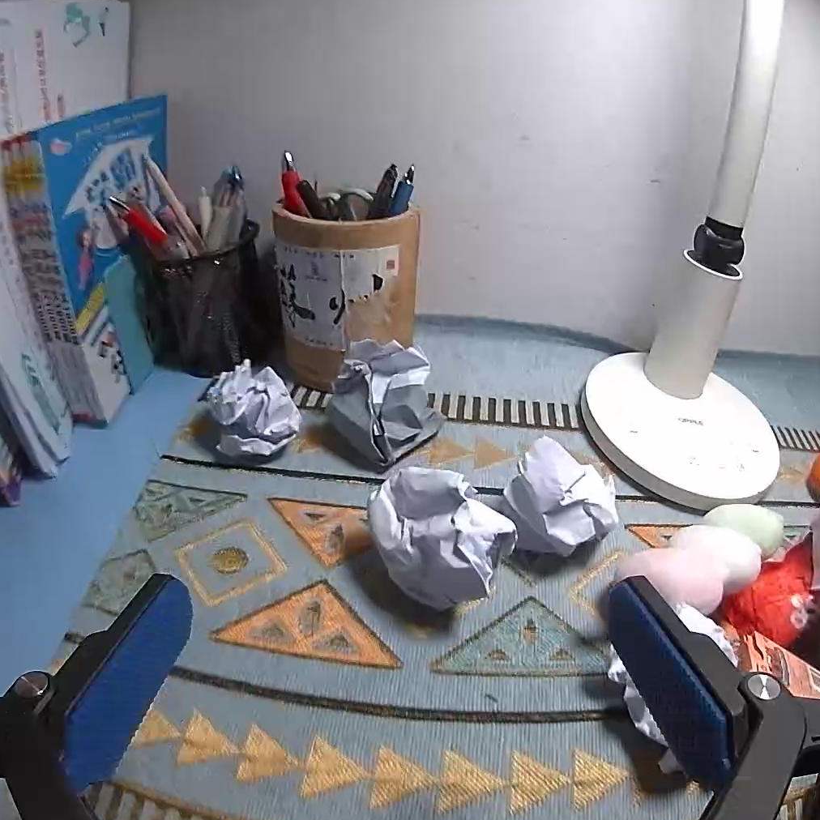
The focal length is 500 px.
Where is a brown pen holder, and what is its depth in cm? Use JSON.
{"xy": [349, 279], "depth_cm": 28.1}
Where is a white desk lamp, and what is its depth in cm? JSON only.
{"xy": [659, 415], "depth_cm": 29.9}
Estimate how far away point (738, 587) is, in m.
0.188
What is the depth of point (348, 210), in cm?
29.7
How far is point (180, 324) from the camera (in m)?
0.333
